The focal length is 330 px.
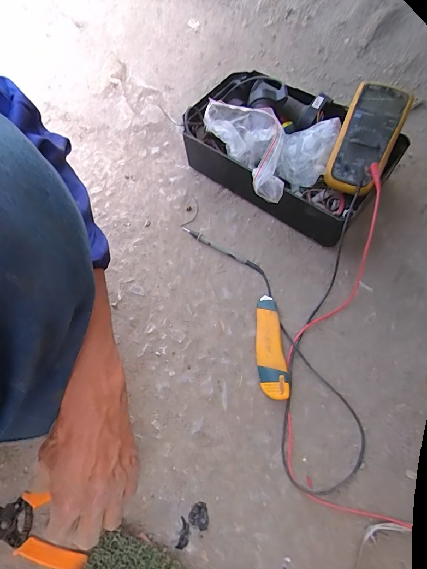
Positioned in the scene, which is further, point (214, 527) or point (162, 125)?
point (162, 125)

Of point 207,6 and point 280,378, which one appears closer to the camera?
point 280,378

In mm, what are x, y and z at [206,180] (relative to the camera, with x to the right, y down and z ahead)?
(-14, -204, 653)

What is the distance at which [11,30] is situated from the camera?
3.058 ft

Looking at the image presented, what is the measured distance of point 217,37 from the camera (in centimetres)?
84.3

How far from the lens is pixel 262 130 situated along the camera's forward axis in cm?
51.7

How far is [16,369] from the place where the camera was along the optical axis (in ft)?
0.502

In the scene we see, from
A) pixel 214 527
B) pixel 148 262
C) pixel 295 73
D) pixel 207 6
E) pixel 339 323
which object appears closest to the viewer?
pixel 214 527

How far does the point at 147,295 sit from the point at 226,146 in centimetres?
28.4

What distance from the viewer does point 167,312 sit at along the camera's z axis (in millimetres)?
535

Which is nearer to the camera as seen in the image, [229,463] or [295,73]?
[229,463]

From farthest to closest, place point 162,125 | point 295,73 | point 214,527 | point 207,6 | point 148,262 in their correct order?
point 207,6 → point 295,73 → point 162,125 → point 148,262 → point 214,527

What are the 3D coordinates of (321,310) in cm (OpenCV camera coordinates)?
(16.8, 4.0, 51.8)

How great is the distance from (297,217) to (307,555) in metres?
0.452

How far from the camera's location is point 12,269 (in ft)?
0.418

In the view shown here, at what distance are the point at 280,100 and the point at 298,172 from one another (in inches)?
6.20

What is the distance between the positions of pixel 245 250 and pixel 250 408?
25.2cm

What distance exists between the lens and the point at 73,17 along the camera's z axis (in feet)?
3.094

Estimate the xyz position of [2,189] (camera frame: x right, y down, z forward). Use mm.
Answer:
(-81, -36, 127)

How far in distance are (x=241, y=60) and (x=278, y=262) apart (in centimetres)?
56.3

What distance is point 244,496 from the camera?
1.370 ft

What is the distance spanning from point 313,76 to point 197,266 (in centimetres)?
57.8

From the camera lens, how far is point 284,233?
587 millimetres
